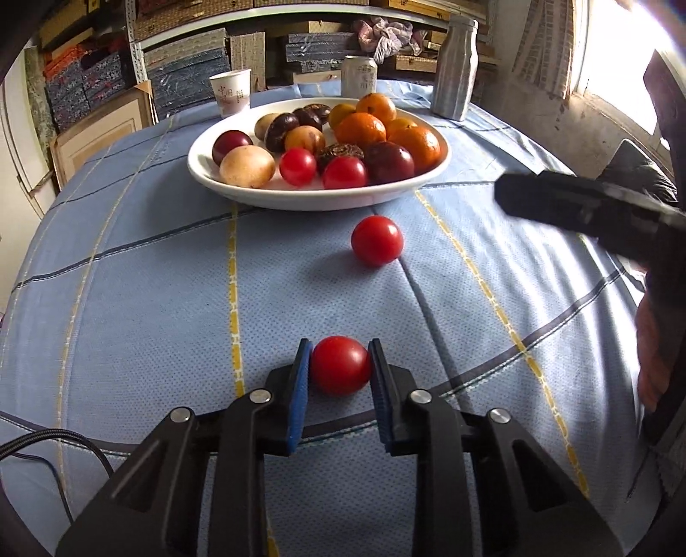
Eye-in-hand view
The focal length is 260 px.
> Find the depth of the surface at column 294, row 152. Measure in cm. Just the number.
18.4
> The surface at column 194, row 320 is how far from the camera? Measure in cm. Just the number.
13.8
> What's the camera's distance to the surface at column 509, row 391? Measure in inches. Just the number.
4.5
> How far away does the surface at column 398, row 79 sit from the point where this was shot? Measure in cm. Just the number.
101.8
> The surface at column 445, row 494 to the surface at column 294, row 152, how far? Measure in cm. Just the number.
21.4
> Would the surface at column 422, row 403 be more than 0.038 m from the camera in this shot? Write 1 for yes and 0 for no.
1
